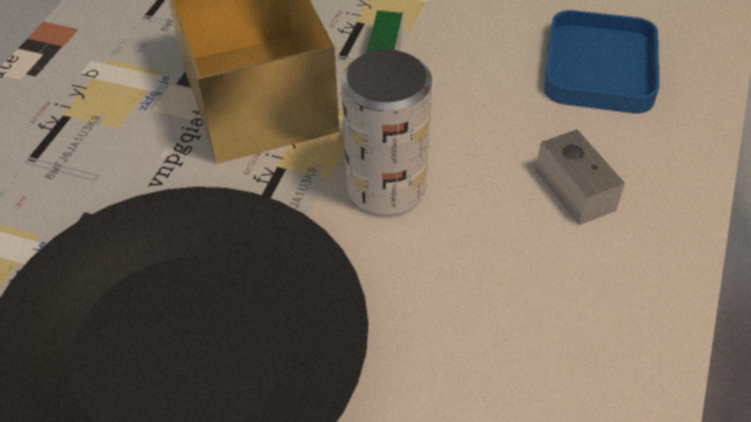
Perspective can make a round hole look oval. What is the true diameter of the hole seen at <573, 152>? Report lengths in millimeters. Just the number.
18

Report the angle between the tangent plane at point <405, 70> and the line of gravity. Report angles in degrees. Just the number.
90

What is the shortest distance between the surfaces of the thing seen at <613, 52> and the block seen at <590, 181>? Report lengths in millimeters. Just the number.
65

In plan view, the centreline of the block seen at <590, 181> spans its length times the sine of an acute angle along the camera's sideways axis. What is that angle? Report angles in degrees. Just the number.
24

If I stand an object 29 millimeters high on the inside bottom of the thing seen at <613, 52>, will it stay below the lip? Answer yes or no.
no

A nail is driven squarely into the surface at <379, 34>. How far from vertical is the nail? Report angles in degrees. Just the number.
0

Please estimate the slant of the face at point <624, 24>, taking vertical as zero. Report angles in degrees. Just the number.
2

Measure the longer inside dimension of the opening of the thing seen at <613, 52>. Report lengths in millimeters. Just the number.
110

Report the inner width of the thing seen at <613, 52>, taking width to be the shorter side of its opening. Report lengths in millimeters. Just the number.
93

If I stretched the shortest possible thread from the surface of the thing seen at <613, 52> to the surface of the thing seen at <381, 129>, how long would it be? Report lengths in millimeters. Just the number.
151

